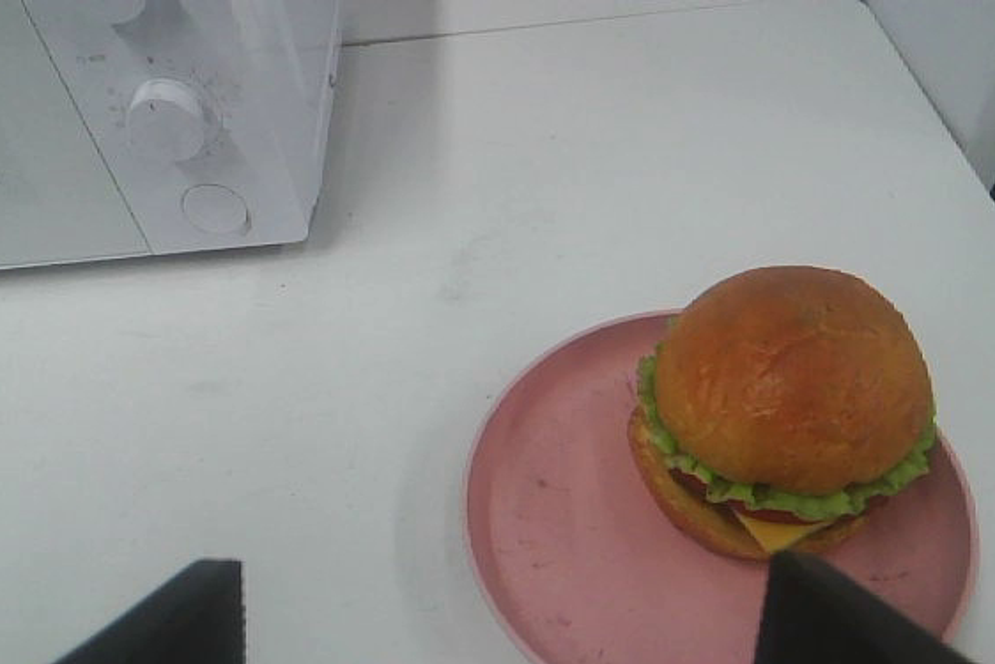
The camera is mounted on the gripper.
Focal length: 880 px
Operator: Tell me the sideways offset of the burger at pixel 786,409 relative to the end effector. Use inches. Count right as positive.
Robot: +4.3
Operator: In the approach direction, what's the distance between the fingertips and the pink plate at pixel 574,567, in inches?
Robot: 9.2
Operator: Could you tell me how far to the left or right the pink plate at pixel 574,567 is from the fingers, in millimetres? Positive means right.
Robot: +37
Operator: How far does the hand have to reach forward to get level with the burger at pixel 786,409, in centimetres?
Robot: 19.7
